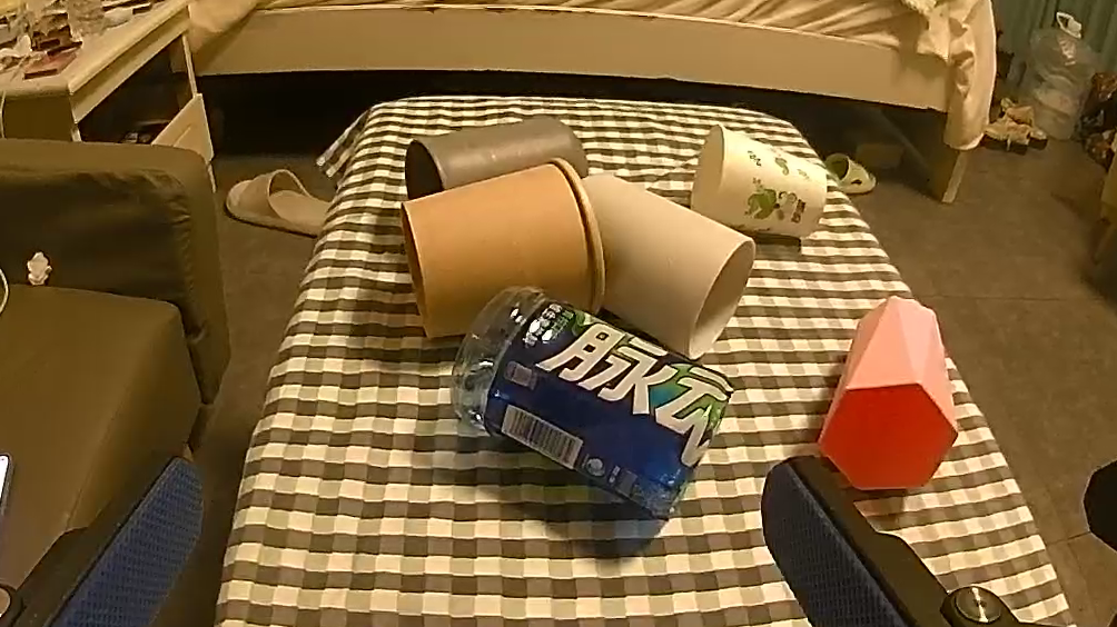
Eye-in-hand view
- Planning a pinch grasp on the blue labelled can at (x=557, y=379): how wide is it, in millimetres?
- I'd estimate 59 millimetres.
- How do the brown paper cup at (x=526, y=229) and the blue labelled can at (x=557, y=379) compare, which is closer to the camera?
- Should be the blue labelled can.
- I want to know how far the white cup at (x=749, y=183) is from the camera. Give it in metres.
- Roughly 0.403 metres.
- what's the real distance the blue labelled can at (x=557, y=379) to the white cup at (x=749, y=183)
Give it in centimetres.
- Straight line: 22.1 centimetres.
